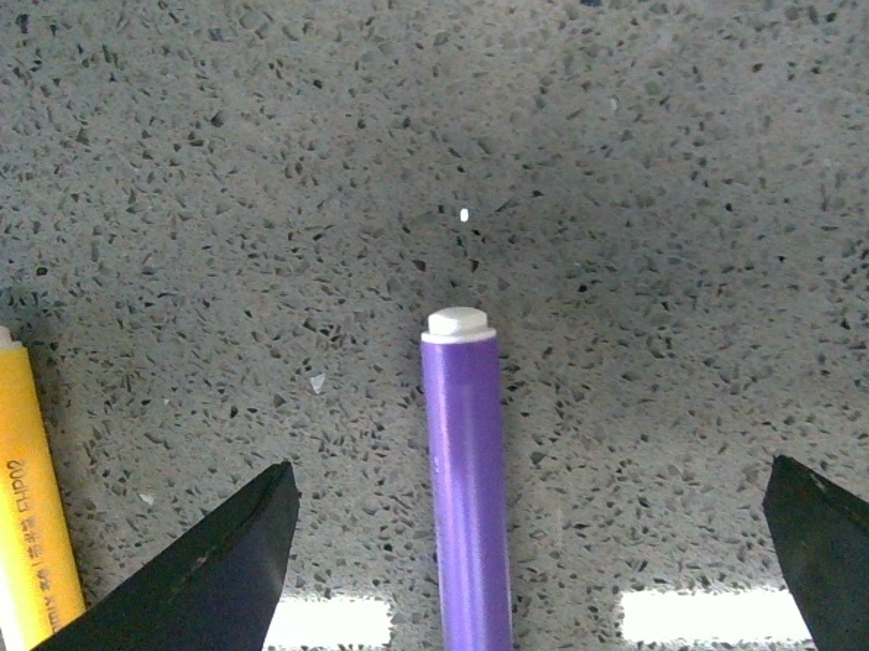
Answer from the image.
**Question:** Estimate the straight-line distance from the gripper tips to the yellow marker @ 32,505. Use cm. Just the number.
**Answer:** 11.1

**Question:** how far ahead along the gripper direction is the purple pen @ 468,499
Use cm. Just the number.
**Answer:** 1.4

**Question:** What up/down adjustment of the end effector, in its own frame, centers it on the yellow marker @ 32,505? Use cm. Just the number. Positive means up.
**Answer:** -2.4

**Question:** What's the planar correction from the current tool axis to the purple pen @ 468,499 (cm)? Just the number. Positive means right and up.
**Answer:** (-0.9, -1.7)

